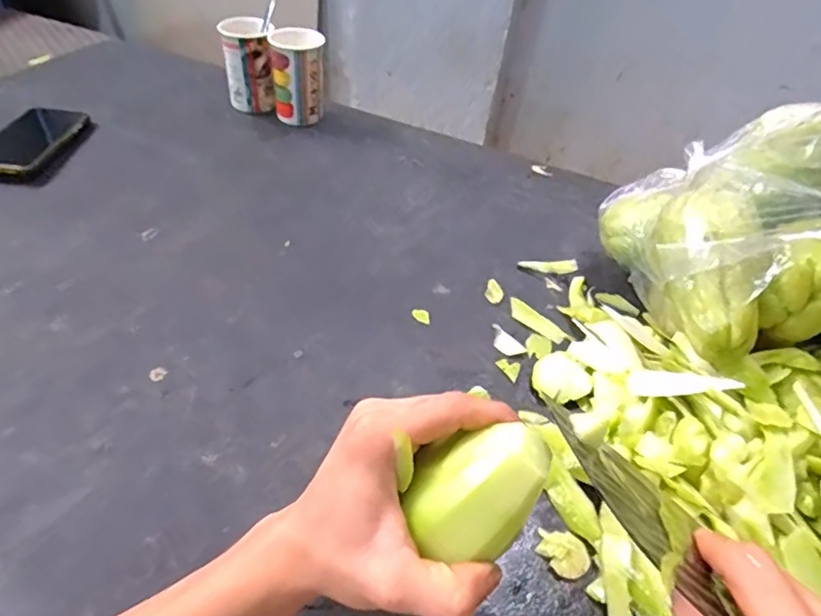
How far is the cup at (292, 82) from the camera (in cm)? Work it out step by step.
Edge pixels: (296, 27), (296, 126)
Physical span: about 14.4 cm
Apparent span = 126 - 27 = 99 px
Focal length: about 560 px
Distance = focal length * physical span / apparent span = 560 * 14.4 / 99 = 81.5 cm
